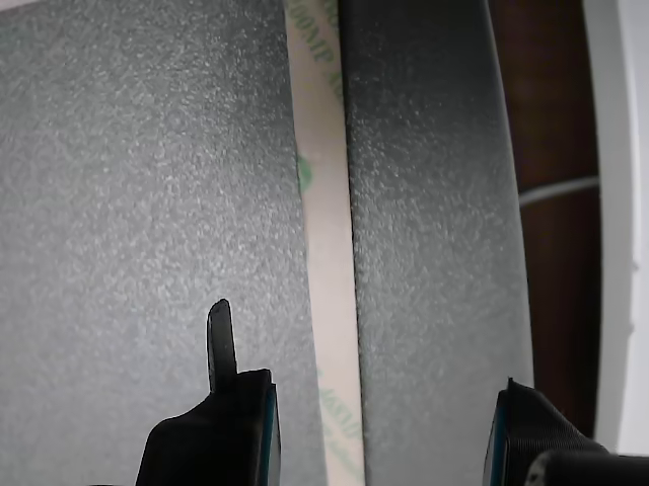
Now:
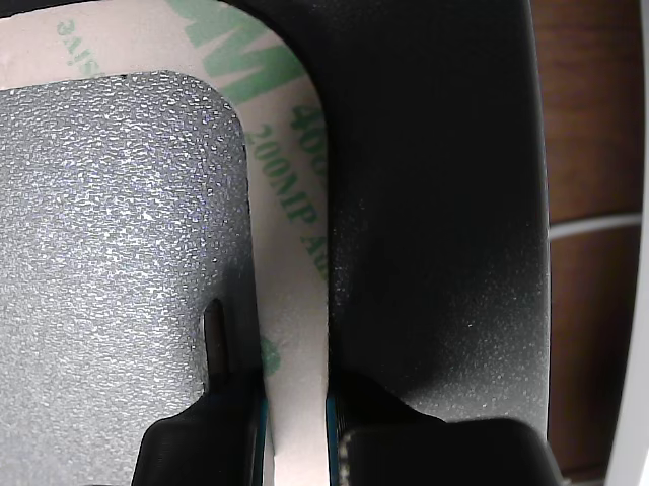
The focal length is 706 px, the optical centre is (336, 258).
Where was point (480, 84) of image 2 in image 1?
out of view
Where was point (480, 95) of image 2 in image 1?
out of view
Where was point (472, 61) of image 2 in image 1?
out of view
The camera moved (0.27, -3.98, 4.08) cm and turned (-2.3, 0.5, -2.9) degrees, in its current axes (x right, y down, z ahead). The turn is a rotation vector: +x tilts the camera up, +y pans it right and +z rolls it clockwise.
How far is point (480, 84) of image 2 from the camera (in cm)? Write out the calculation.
Match in image 1: out of view, so can't triangulate
Estimated depth ≈ 9.4 cm
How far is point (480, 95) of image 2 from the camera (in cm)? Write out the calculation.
Match in image 1: out of view, so can't triangulate
Estimated depth ≈ 9.5 cm
